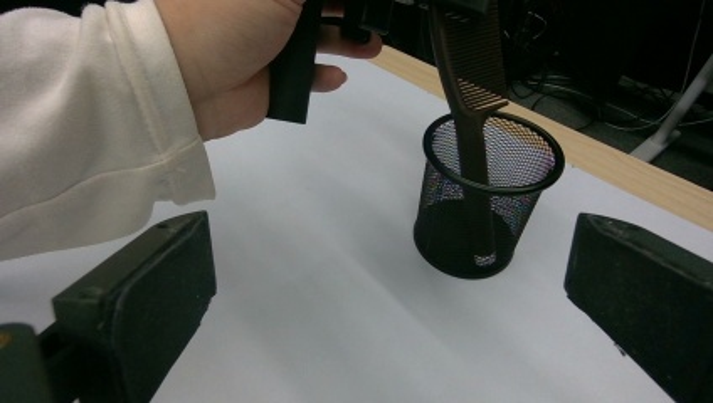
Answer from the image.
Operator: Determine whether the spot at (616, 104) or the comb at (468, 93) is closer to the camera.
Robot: comb at (468, 93)
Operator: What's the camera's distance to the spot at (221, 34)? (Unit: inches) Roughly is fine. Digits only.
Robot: 6
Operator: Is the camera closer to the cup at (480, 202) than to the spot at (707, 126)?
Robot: Yes.
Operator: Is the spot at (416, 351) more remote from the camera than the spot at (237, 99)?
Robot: Yes.
